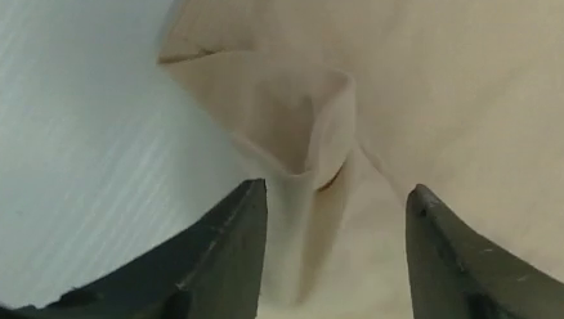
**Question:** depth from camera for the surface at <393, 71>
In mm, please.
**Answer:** 257 millimetres

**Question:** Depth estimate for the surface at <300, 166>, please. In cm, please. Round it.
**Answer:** 24 centimetres

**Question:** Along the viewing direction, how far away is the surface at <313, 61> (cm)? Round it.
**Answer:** 25 centimetres

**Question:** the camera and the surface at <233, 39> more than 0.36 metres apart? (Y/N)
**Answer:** N

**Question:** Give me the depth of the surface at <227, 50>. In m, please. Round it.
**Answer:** 0.24 metres

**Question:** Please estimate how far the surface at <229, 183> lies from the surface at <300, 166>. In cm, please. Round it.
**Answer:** 3 centimetres

